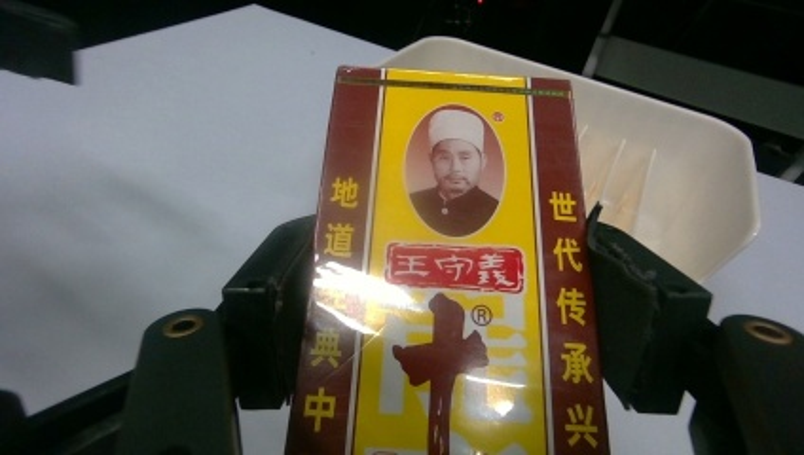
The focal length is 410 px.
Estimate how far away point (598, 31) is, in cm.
158.4
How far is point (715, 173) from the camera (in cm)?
26.9
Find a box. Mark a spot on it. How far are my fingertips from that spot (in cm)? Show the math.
Where the fingertips would meet: pixel (434, 251), depth ~ 11.2 cm
Box: pixel (450, 361), depth ~ 6.8 cm
Forward = object depth - fingertip depth = 6.8 - 11.2 = -4.4 cm
Right of the fingertips ~ -0.1 cm
Down from the fingertips ~ 1.6 cm
Distance = sqrt(forward**2 + right**2 + down**2) = sqrt((-4.4)**2 + (-0.1)**2 + 1.6**2) = 4.7 cm
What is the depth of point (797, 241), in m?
0.338
